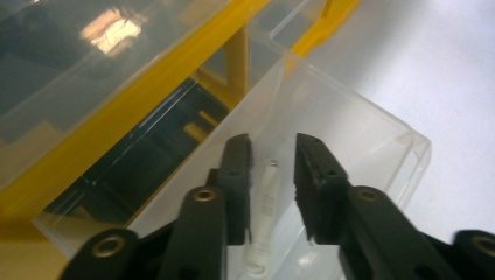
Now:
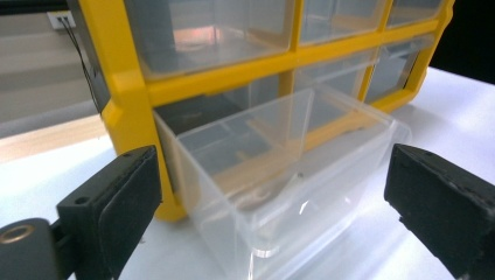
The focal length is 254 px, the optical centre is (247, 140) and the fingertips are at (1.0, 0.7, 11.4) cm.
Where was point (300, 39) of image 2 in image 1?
out of view
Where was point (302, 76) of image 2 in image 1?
[258, 32]
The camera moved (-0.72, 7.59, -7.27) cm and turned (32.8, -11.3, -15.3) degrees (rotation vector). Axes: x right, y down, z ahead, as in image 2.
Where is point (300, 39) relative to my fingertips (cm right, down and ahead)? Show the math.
Match in image 1: out of view, so can't triangulate
Estimated depth ≈ 20.4 cm
Right of the camera = (x - centre x) * depth / focal length = (300 - 247) * 20.4 / 254 = 4.3 cm
Down from the camera = (y - centre y) * depth / focal length = (39 - 140) * 20.4 / 254 = -8.1 cm
From the fingertips = (right, down, depth) - fingertips = (4.3, -8.1, 20.4) - (1.0, 0.7, 11.4) = (3.3, -8.8, 9.0) cm
Between the fingers? no
